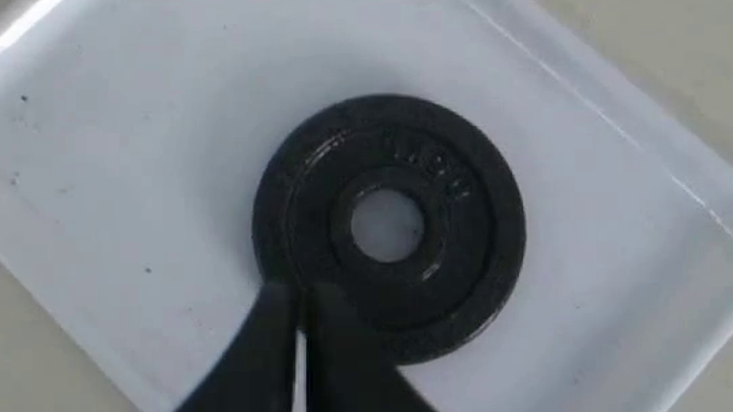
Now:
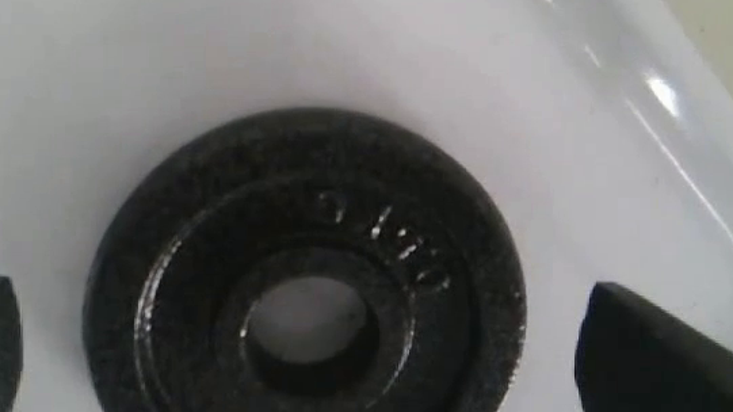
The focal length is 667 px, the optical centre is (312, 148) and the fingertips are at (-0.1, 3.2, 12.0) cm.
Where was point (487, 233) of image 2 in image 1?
[489, 153]
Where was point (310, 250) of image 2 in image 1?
[384, 168]
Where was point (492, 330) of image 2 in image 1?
[501, 211]
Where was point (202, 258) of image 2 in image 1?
[320, 181]
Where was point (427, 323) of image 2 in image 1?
[460, 218]
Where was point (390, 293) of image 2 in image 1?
[434, 192]
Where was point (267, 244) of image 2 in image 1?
[358, 168]
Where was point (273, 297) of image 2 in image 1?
[365, 214]
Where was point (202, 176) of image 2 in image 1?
[319, 126]
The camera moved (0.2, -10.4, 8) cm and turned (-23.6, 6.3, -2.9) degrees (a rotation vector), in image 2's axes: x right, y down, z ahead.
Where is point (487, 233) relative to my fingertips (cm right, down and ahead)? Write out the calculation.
Match in image 1: (489, 153)
Lens distortion: small
Corrected for the turn = (489, 153) rotated by (23.6, -6.3, 2.9) degrees = (430, -126)
Shift in y = -126 - 233 = -359 px
Pixels from centre = -126 - 148 = -274 px
Depth = (focal length × move down - pixels from centre × move ahead) / shift = (667 × (-10.4) - (-274) × 8) / (-359) = (-6936.8 - (-2192)) / (-359) = -4744.8 / (-359) = 13.2 cm
Right of the camera = (x - centre x) × depth / focal length = (487 - 312) × 13.2 / 667 = 3.5 cm
Down from the camera = (y - centre y) × depth / focal length = (233 - 148) × 13.2 / 667 = 1.7 cm
From the fingertips = (right, down, depth) - fingertips = (3.5, 1.7, 13.2) - (-0.1, 3.2, 12.0) = (3.6, -1.5, 1.2) cm
Between the fingers? no
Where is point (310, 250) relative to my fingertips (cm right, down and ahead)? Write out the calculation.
Match in image 1: (384, 168)
Lens distortion: small
Corrected for the turn = (384, 168) rotated by (23.6, -6.3, 2.9) degrees = (318, -117)
Shift in y = -117 - 250 = -367 px
Pixels from centre = -117 - 148 = -265 px
Depth = (focal length × move down - pixels from centre × move ahead) / shift = (667 × (-10.4) - (-265) × 8) / (-367) = (-6936.8 - (-2120)) / (-367) = -4816.8 / (-367) = 13.1 cm
Right of the camera = (x - centre x) × depth / focal length = (310 - 312) × 13.1 / 667 = 0.0 cm
Down from the camera = (y - centre y) × depth / focal length = (250 - 148) × 13.1 / 667 = 2.0 cm
From the fingertips = (right, down, depth) - fingertips = (0.0, 2.0, 13.1) - (-0.1, 3.2, 12.0) = (0.1, -1.2, 1.1) cm
Between the fingers? maybe
